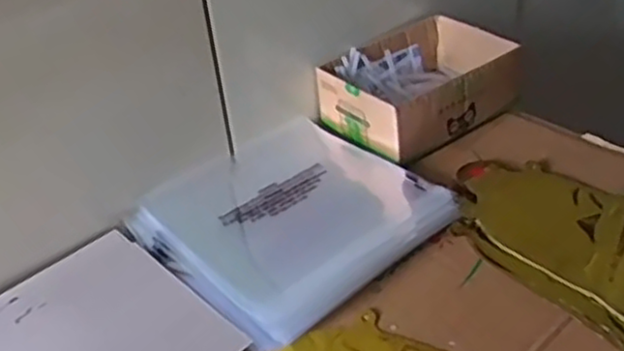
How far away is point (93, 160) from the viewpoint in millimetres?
668

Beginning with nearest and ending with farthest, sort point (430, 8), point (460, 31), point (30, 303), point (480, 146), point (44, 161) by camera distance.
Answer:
point (30, 303), point (44, 161), point (480, 146), point (460, 31), point (430, 8)

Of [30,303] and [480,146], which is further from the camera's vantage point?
[480,146]

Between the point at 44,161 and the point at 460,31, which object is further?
the point at 460,31

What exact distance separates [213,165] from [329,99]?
140 mm

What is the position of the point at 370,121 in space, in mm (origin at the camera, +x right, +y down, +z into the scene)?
(58, -54, 700)

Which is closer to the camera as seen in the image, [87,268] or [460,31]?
[87,268]

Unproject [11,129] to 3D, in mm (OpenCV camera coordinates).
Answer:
(-260, -41, 635)

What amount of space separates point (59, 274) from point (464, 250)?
34.1 cm

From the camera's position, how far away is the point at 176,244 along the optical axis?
0.62 metres

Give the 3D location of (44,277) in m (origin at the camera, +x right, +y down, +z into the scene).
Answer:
(-0.220, 0.084, 0.613)

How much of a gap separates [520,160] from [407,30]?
0.21 metres

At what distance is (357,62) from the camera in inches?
29.60

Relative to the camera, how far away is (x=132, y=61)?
64.8 cm

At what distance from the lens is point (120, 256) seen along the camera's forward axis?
2.040 ft

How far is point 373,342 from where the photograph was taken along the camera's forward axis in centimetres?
52.9

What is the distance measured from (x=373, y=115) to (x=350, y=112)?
0.03m

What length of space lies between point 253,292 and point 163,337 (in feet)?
0.24

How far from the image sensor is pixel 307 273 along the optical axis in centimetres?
58.4

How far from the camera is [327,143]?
764 mm

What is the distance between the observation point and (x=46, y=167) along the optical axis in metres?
0.66

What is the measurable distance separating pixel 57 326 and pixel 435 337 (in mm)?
289

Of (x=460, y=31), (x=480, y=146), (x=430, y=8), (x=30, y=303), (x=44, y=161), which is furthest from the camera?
(x=430, y=8)
